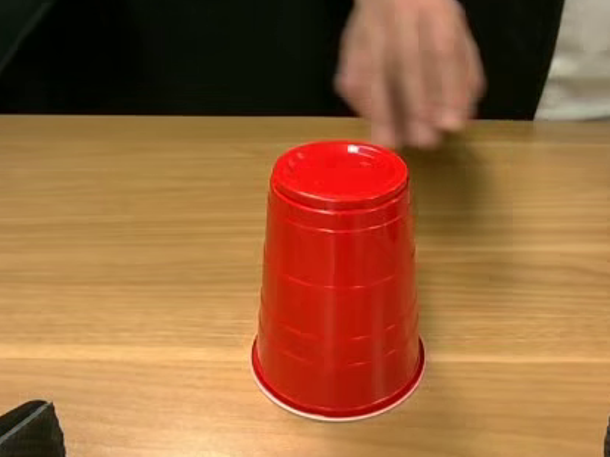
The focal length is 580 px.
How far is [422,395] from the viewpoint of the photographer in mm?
293

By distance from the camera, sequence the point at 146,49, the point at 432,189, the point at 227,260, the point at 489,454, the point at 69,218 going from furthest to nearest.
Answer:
the point at 146,49
the point at 432,189
the point at 69,218
the point at 227,260
the point at 489,454

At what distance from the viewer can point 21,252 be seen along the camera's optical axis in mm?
410

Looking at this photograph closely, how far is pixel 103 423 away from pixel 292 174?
0.153m

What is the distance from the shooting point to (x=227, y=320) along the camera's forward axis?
0.344 metres

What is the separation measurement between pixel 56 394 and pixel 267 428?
0.367 feet

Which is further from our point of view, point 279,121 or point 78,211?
point 279,121

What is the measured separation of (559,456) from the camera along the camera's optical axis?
0.848 ft

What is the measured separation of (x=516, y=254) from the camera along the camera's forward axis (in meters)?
0.398

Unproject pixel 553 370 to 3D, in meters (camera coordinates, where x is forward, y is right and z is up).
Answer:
(0.304, 0.134, -0.077)

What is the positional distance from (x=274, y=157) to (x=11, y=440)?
473 mm

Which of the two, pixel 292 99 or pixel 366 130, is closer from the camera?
pixel 366 130

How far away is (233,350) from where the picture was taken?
323mm

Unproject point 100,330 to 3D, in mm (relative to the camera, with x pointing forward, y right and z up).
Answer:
(339, -118, -60)

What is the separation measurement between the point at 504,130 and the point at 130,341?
428 millimetres

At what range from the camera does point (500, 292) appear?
0.362 meters

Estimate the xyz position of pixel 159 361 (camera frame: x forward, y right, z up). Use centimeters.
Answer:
(31.7, -7.9, -7.3)

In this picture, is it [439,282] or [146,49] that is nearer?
[439,282]

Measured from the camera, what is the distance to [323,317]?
264 millimetres

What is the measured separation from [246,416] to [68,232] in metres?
0.226

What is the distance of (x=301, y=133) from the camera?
582mm

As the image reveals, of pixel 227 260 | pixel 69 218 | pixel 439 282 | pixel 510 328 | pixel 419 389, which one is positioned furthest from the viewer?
pixel 69 218

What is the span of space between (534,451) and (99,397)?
0.215m
